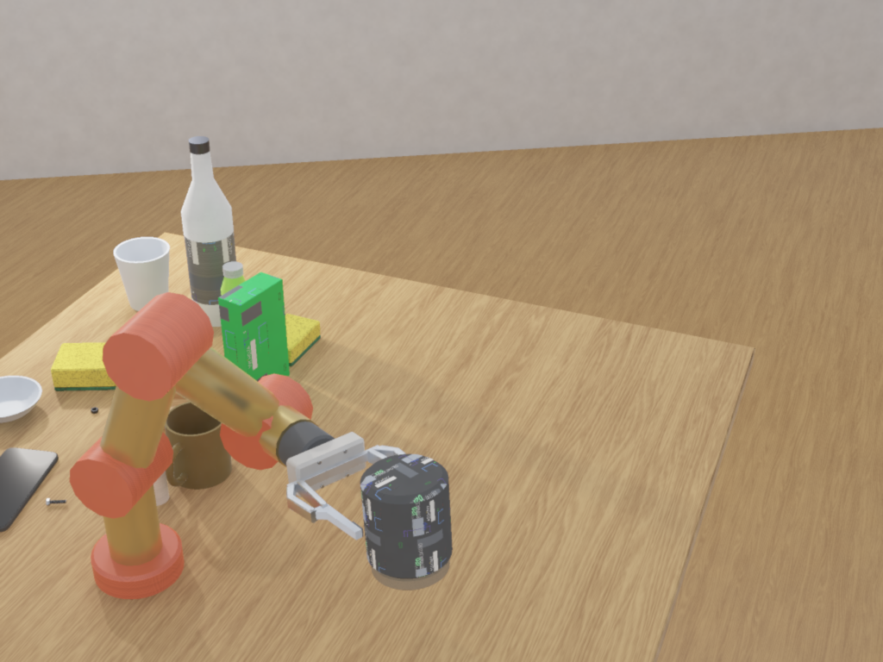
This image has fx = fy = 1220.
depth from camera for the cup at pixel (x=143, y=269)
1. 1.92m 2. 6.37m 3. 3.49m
1

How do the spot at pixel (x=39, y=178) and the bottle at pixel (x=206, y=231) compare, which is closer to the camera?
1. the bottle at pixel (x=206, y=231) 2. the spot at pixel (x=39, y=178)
1

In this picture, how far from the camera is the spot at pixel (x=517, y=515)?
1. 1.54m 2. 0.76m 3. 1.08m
1

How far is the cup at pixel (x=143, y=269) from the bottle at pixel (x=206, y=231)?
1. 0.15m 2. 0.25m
1

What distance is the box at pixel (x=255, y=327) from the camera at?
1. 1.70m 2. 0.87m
1

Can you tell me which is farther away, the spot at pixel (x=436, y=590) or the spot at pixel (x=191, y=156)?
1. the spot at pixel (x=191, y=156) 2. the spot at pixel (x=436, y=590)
1

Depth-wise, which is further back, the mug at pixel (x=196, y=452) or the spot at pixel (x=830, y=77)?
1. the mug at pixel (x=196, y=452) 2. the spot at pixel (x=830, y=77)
2

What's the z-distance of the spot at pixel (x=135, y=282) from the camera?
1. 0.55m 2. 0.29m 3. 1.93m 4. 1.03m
3

